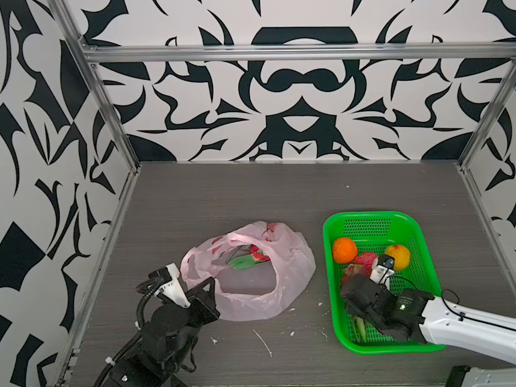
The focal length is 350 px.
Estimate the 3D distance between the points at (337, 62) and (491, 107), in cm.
51.9
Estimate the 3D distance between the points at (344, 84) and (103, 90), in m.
0.725
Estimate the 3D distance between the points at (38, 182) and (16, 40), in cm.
30.7
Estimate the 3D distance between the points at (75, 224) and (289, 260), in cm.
60.1
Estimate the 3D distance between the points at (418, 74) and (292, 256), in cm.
66.0
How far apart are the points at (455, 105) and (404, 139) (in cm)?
18.8
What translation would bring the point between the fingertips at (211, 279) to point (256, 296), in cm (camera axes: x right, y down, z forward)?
9.8, 3.6, -0.7
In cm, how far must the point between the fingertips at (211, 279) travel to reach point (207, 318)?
10.5
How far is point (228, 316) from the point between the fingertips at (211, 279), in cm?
12.6
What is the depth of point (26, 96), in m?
0.776
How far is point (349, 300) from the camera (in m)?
0.662
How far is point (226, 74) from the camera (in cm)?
103.5
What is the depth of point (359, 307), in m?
0.658
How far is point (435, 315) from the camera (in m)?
0.559
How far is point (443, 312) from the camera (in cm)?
55.5
